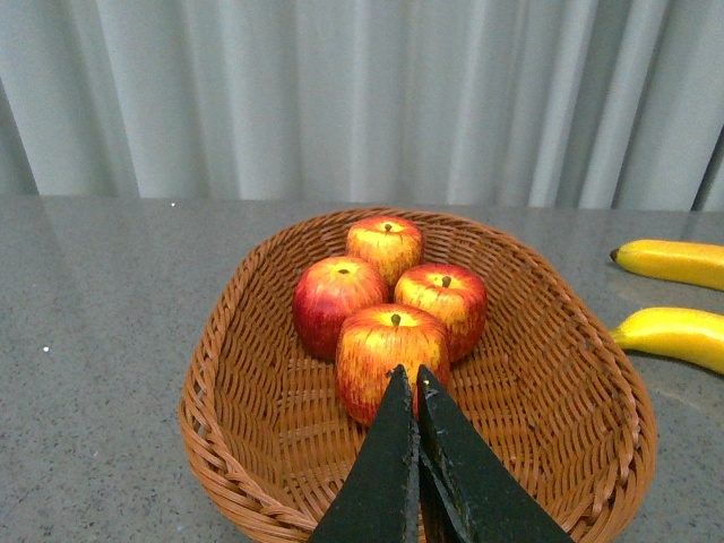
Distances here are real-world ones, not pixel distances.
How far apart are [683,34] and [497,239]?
0.425 meters

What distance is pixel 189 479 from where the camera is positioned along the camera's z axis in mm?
252

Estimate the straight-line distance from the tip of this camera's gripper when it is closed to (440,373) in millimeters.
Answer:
155

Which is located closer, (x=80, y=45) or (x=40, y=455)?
(x=40, y=455)

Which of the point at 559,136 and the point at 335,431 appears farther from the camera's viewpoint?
the point at 559,136

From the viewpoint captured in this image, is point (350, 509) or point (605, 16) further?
point (605, 16)

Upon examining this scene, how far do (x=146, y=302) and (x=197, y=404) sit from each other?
0.766 feet

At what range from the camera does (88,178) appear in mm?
672

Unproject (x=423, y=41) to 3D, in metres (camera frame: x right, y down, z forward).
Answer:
(0.080, -0.306, 0.580)

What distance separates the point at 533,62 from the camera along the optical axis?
0.578 metres

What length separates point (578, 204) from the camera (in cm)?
65.9

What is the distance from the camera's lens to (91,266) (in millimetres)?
474

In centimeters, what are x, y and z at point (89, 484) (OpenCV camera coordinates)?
(-15.1, 11.5, 24.8)

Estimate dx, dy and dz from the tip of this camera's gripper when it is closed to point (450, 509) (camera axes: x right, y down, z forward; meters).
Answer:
(0.004, 0.013, -0.036)

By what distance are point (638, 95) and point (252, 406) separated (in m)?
0.609

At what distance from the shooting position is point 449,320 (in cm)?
29.3

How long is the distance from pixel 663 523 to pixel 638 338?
0.148m

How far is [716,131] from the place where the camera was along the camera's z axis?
592mm

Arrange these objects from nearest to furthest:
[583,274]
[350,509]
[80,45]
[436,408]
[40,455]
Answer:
1. [350,509]
2. [436,408]
3. [40,455]
4. [583,274]
5. [80,45]

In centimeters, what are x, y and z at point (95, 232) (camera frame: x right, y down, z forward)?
(-32.9, -5.6, 55.4)

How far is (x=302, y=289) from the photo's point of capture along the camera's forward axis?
30.8 cm

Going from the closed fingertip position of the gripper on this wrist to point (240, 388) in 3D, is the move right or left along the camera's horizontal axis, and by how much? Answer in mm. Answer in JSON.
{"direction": "left", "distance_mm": 77}

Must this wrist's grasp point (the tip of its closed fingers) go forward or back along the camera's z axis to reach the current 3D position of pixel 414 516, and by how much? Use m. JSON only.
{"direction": "back", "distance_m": 0.028}

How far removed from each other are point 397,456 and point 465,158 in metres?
0.601

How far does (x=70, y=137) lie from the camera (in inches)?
25.03

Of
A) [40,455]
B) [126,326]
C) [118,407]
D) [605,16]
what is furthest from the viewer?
[605,16]

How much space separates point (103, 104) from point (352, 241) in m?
0.498
